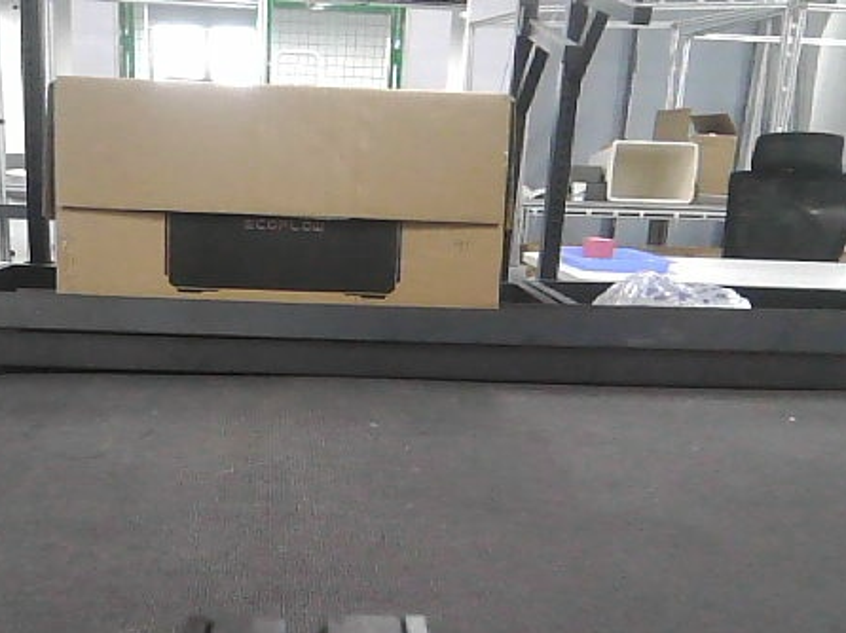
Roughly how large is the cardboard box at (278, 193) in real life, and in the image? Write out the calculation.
Physical size ≈ 43.9 cm
Opposite edges: (56, 185), (505, 202)
Apparent size = √((505 - 56)² + (202 - 185)²) = 449 px
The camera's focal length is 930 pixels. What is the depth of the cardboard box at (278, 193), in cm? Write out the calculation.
Distance from the camera = focal length × physical size / apparent size = 930 × 43.9 / 449 = 90.9 cm
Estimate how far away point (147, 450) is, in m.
0.733
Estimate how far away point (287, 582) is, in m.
0.517
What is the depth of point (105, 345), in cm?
92.5
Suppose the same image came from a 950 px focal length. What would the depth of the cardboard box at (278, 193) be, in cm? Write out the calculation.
Distance from the camera = focal length × physical size / apparent size = 950 × 43.9 / 449 = 92.9 cm
